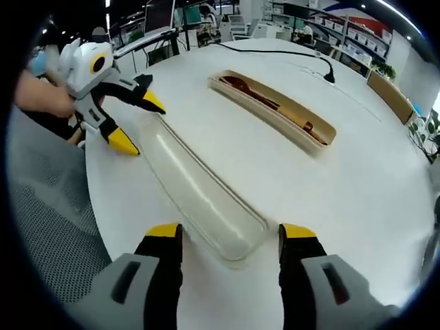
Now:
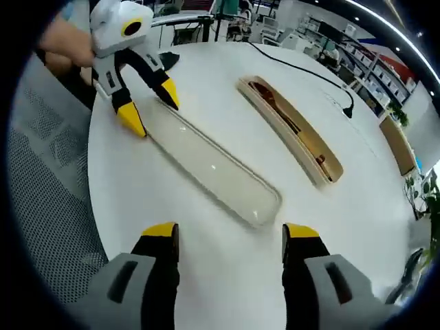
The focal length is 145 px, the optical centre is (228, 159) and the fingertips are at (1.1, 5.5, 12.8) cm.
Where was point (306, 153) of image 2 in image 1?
[291, 125]
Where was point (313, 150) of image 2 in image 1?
[297, 120]
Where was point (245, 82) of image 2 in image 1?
[216, 79]
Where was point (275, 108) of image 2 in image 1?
[249, 93]
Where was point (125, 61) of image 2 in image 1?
[103, 94]
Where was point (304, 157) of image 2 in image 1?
[290, 130]
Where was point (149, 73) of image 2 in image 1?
[128, 94]
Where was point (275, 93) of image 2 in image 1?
[247, 80]
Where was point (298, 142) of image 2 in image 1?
[279, 117]
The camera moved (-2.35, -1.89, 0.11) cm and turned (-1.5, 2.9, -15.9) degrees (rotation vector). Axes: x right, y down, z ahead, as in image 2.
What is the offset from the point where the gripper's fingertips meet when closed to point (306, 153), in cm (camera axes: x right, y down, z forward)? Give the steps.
Match in image 1: (291, 125)
Lens distortion: too large to triangulate
Depth by eye ≈ 17.2 cm
Right of the camera ≈ 10.4 cm
Down from the camera ≈ -0.7 cm
Offset = (right, down, depth) − fingertips = (10.4, -0.7, 17.2) − (1.1, 5.5, 12.8) = (9.3, -6.2, 4.4) cm
Would the fingertips close on that exact spot? no
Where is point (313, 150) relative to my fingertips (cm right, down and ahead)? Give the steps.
Match in image 1: (297, 120)
Lens distortion: too large to triangulate
Depth by eye ≈ 18.0 cm
Right of the camera ≈ 12.0 cm
Down from the camera ≈ -1.2 cm
Offset = (right, down, depth) − fingertips = (12.0, -1.2, 18.0) − (1.1, 5.5, 12.8) = (10.9, -6.7, 5.2) cm
Would the fingertips close on that exact spot? no
